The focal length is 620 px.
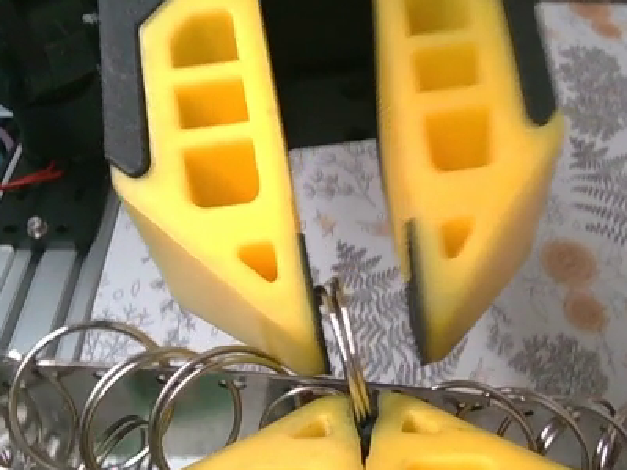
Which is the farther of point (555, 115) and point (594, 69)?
point (594, 69)

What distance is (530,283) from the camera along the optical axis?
0.413 meters

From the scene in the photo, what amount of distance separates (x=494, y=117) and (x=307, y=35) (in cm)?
6.0

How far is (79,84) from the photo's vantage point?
42.0cm

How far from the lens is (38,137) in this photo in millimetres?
441

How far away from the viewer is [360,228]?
444 millimetres

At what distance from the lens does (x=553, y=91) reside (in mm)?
93

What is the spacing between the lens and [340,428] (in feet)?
0.264

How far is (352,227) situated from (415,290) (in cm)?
35.8

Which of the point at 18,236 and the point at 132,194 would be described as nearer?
the point at 132,194

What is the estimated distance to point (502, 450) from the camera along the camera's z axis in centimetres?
7.2

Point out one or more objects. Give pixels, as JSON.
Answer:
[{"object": "thin silver wire keyring", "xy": [351, 334]}]

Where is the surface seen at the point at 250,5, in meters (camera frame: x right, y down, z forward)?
(-0.011, -0.039, 0.102)

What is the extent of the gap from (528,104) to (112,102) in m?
0.066

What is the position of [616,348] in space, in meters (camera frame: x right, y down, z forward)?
(0.193, 0.072, 0.381)

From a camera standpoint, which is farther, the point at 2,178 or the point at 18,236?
the point at 2,178

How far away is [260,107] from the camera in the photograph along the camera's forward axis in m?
0.096
